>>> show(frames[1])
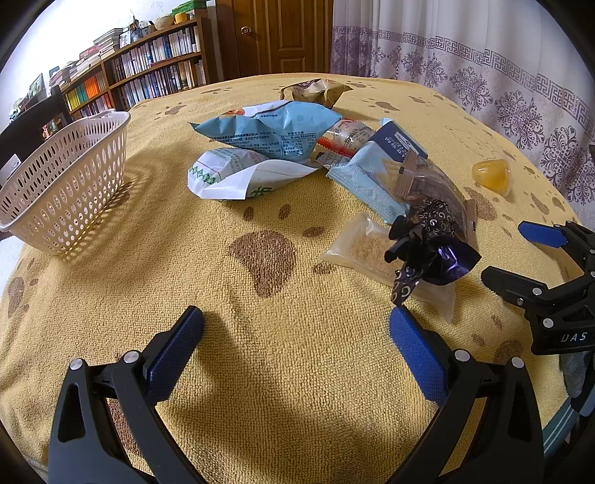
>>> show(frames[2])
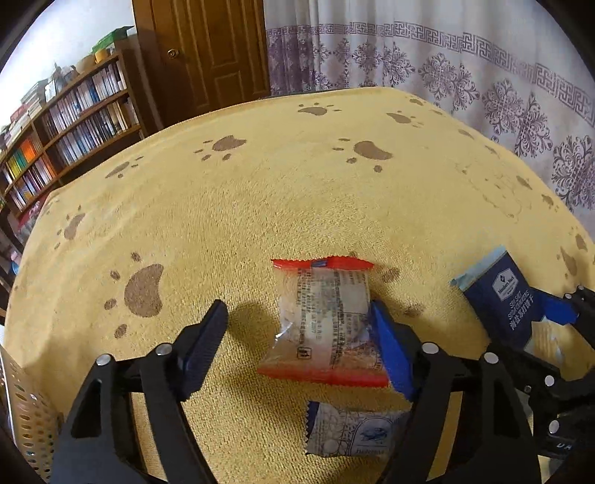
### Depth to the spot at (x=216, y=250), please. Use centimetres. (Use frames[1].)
13.8 centimeters

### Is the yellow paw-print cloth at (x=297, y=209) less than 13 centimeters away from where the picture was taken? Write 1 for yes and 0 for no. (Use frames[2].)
0

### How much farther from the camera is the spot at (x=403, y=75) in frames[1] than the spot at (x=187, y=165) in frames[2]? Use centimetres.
47.4 centimeters

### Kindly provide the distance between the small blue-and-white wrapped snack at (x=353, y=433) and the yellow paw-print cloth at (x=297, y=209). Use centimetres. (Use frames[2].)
14.9 centimeters

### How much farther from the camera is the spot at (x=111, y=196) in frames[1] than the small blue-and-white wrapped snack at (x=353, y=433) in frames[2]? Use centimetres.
9.5 centimeters

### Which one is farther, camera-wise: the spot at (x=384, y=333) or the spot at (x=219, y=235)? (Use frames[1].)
the spot at (x=219, y=235)

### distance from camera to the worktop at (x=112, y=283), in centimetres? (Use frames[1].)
11.7 centimeters

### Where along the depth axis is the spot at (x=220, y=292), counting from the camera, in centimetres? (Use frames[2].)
13.3 centimeters

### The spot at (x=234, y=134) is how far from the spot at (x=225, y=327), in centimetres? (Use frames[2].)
24.6 centimeters

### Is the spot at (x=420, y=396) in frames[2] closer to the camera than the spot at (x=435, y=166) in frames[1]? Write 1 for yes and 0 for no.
1

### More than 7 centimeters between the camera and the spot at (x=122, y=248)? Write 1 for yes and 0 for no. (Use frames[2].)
1

